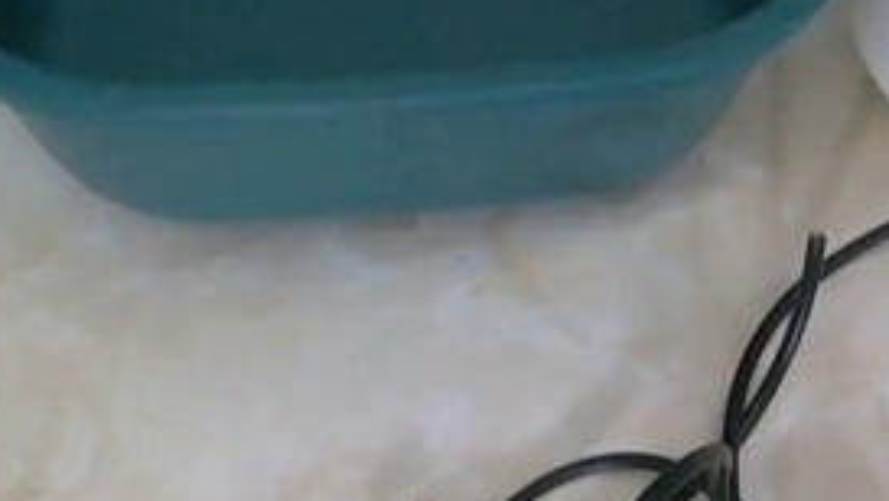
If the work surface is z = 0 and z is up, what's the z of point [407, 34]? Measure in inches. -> 0.0 inches.
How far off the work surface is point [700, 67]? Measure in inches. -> 2.6 inches.
